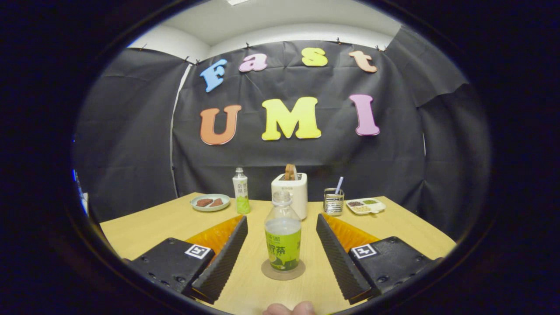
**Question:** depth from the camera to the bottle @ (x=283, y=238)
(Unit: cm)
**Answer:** ~18.3 cm

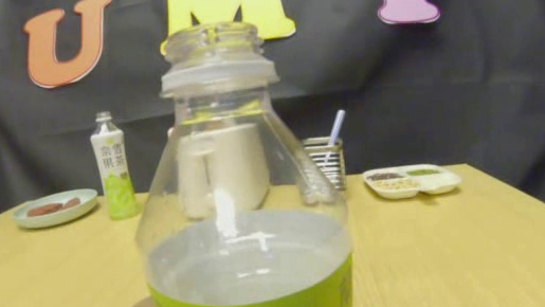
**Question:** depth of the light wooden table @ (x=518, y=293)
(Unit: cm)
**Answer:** ~20.2 cm

